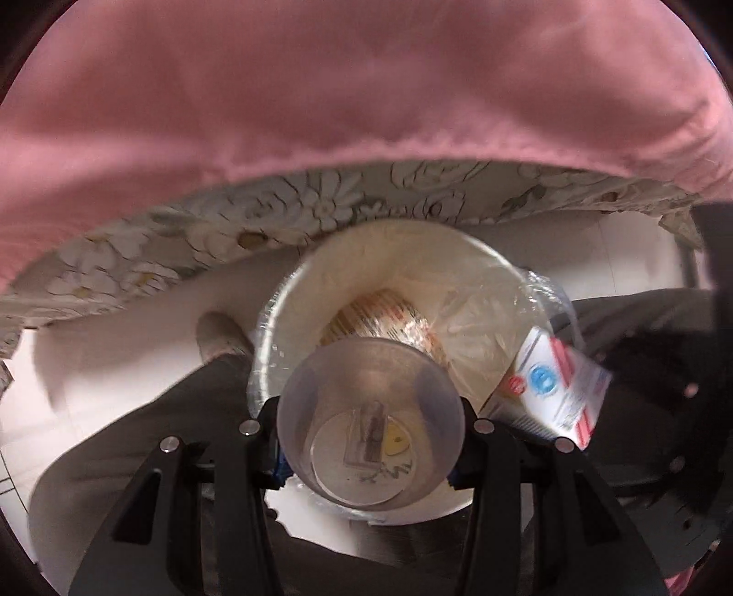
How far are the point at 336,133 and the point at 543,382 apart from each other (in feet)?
0.415

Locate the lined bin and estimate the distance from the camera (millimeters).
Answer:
[481,294], 256 millimeters

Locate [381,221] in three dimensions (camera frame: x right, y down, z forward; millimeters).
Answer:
(9, -60, 197)

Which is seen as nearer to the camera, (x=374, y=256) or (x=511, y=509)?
(x=511, y=509)

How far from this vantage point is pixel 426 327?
0.453m

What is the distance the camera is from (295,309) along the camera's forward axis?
0.678 feet

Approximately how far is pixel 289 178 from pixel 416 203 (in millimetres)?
105

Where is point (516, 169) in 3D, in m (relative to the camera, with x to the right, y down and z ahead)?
(0.096, -0.088, 0.149)

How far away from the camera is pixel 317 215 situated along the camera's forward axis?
16.3cm

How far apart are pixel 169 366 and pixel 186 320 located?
98 millimetres

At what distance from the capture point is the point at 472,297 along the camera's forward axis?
0.902 feet

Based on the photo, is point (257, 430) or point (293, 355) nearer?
point (257, 430)

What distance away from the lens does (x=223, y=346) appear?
397 millimetres

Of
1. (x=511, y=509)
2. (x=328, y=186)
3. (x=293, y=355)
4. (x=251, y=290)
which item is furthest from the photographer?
(x=251, y=290)

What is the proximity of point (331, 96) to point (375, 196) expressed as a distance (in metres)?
0.108

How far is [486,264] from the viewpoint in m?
0.214

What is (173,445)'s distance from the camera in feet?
0.202

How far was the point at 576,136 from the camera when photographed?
0.089 m
